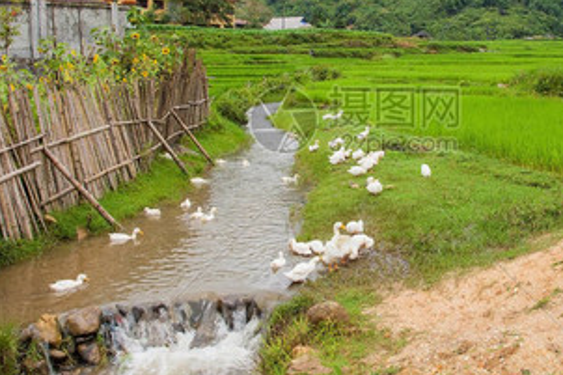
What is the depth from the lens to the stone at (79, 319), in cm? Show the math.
Opposite edges: (61, 321), (100, 321)
Actual span across the view: about 37.1 cm
Span in the image = 100 - 61 = 39 px
Focal length: about 580 px
Depth = focal length * actual span / span in the image = 580 * 37.1 / 39 = 551.7 cm
